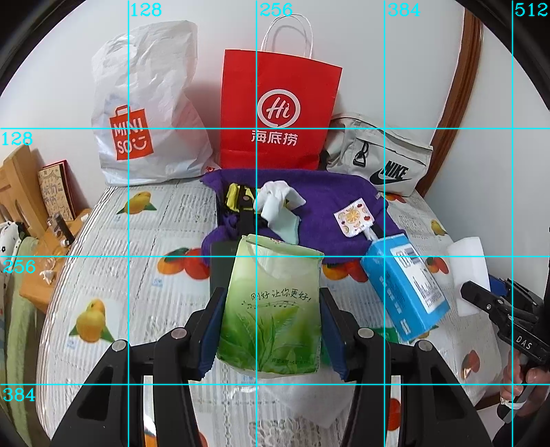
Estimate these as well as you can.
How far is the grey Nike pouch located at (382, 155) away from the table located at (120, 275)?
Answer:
58.2 cm.
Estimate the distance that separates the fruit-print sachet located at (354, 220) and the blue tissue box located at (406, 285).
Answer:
16.1 cm.
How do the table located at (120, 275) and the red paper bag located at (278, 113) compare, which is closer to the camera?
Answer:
The table.
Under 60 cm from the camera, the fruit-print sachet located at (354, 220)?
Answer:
Yep.
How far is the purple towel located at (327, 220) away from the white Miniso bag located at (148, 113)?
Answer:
37.0 cm.
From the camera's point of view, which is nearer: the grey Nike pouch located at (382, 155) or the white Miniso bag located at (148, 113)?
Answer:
The white Miniso bag.
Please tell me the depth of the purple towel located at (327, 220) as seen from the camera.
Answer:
38.6 cm.
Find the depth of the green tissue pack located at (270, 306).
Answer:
10.3 cm.
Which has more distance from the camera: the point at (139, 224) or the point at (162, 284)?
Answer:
The point at (139, 224).
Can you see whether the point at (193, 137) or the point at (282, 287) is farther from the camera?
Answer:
The point at (193, 137).
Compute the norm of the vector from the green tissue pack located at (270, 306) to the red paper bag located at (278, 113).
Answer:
38.6 cm.
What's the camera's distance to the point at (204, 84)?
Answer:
38.0 cm.
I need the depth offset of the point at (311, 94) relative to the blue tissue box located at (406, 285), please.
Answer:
9.4 cm.
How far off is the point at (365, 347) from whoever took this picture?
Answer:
6.6 cm.
